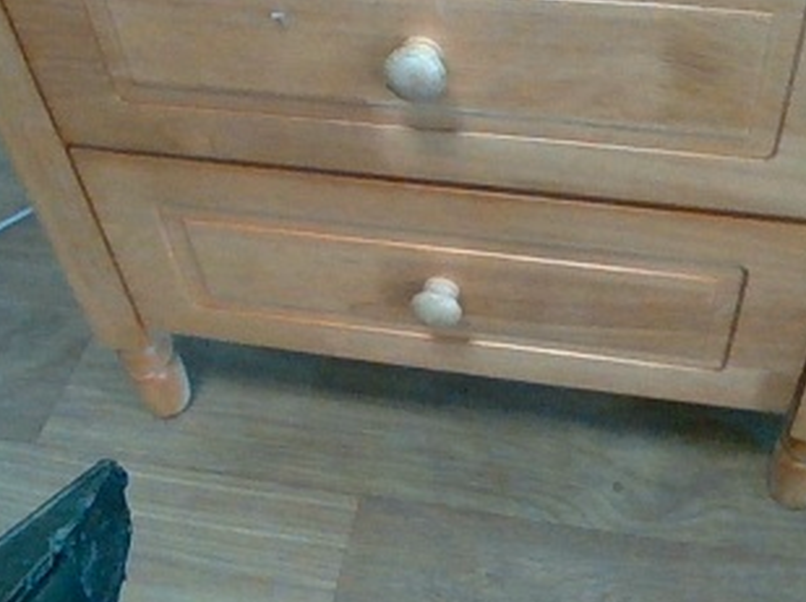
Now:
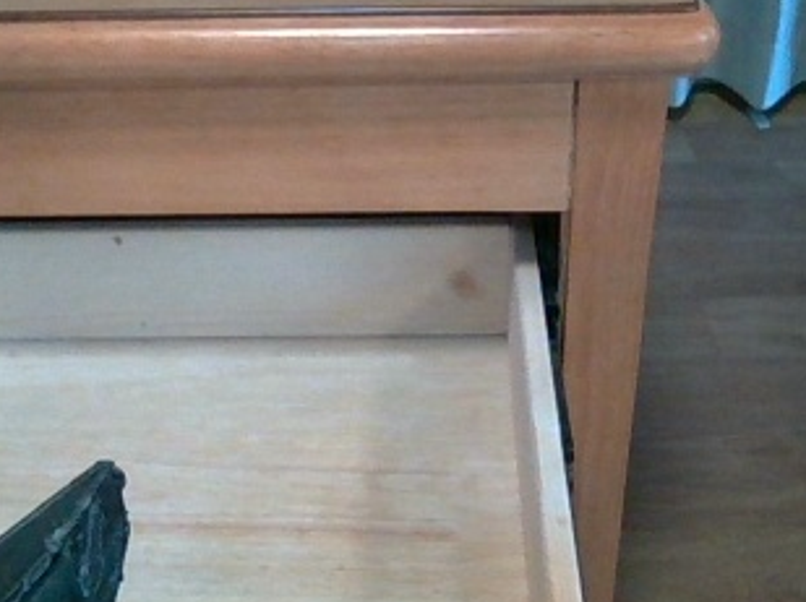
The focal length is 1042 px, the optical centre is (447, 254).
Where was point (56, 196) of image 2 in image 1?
out of view
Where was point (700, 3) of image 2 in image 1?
out of view
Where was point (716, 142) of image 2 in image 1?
out of view
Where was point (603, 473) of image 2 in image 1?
out of view
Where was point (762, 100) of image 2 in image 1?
out of view
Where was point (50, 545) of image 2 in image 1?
on the gripper
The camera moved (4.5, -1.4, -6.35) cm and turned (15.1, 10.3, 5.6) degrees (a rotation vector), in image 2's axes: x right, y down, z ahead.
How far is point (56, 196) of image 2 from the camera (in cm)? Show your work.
Same point in image 1: out of view, so can't triangulate
Depth ≈ 43.9 cm
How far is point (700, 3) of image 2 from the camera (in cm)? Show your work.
Same point in image 1: out of view, so can't triangulate
Depth ≈ 40.5 cm
